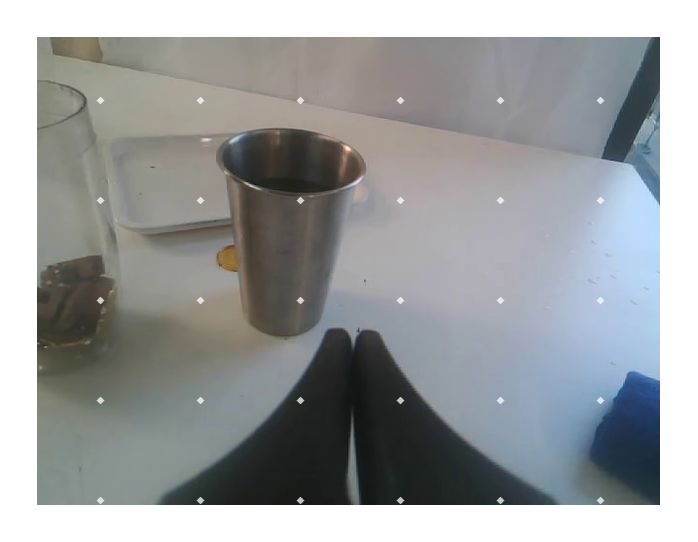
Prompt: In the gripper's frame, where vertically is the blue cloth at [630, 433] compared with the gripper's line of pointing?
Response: 12.0 centimetres down

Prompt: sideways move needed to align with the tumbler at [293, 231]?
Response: 3.0 centimetres left

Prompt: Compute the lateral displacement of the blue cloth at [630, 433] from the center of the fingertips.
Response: 16.1 centimetres right

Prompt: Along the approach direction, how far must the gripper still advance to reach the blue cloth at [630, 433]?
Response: Around 11.9 centimetres

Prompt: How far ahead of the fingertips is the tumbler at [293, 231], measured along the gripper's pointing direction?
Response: Around 15.4 centimetres

